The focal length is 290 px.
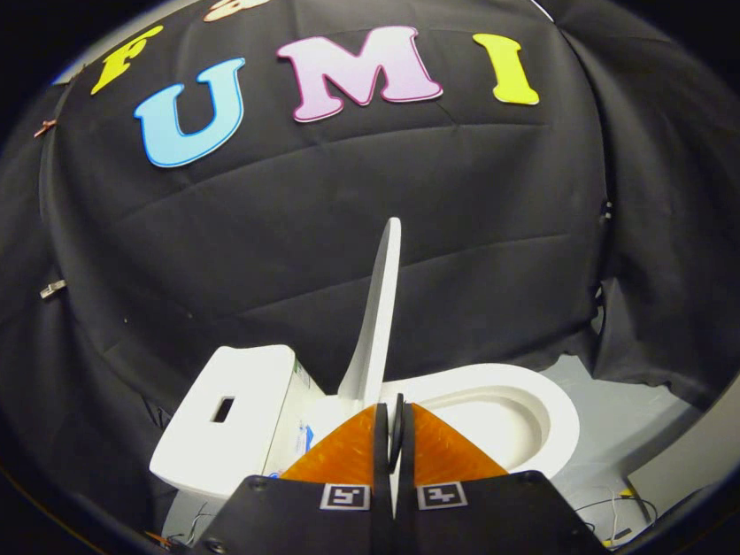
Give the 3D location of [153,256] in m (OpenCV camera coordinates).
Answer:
(-0.585, -0.073, 0.621)

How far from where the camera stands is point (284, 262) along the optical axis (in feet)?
2.254

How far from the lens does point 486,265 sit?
2.509 ft

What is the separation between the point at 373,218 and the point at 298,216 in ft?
0.578

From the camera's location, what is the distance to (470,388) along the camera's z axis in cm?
50.8

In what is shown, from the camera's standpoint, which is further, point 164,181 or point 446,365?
point 446,365

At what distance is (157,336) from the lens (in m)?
0.703

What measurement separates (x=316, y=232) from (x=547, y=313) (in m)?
0.811

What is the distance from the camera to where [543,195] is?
27.79 inches

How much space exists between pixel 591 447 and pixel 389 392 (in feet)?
2.138

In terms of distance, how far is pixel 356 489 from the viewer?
0.062 m

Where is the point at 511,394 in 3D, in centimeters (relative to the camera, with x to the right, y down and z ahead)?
(27.6, 26.5, 48.2)

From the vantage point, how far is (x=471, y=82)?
0.565m

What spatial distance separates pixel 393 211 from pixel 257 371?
0.502m

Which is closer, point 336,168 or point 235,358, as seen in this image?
point 235,358

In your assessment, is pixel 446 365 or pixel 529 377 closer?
pixel 529 377

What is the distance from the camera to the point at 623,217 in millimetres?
677

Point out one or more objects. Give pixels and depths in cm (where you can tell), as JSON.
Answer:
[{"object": "toilet lid", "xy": [375, 315]}, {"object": "white bowl", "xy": [520, 416], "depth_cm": 45.4}, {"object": "tank", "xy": [232, 416], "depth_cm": 35.9}]
